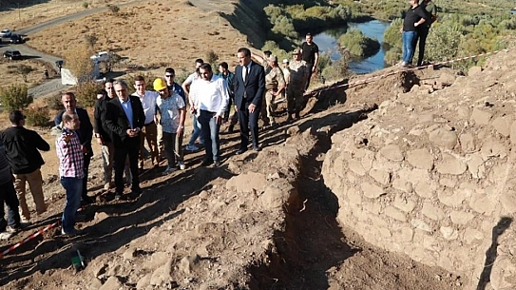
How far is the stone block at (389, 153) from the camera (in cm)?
608.2
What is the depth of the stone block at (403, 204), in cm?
599.2
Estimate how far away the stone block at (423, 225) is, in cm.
587.9
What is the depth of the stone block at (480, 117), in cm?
588.1
